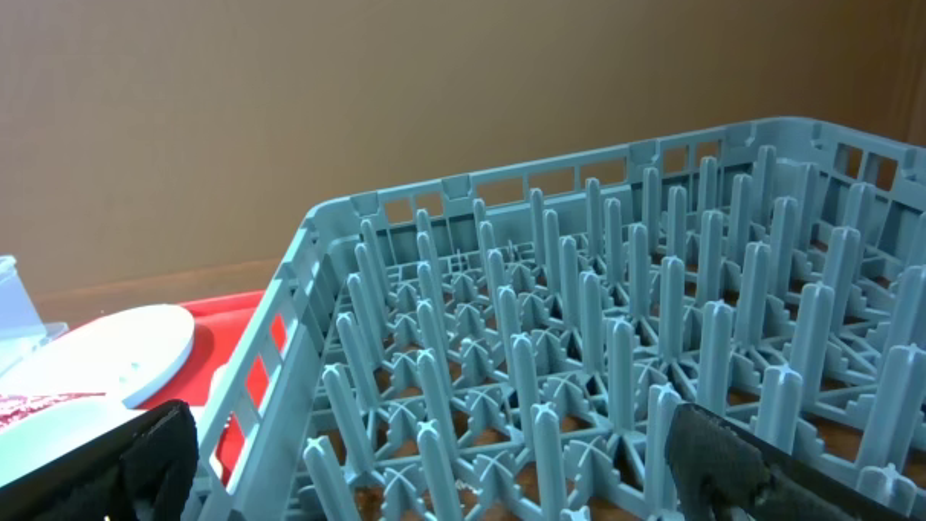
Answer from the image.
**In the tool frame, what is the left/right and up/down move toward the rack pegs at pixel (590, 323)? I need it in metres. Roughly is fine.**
Right by 0.10 metres, then down by 0.11 metres

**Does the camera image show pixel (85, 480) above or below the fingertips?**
Below

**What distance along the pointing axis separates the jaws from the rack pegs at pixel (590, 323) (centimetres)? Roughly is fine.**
About 20 centimetres

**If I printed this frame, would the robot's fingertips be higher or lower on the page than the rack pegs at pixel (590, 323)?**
Lower

